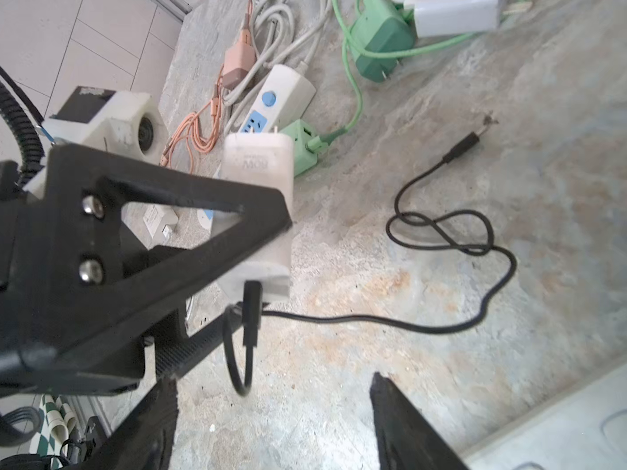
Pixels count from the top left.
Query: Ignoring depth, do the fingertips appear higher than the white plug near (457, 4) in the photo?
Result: no
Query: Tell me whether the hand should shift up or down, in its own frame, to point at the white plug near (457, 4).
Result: up
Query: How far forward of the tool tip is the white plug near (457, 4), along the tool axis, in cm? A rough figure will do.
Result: 18 cm
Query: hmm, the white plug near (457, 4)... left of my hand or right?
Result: right
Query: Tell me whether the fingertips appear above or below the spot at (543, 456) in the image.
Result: above
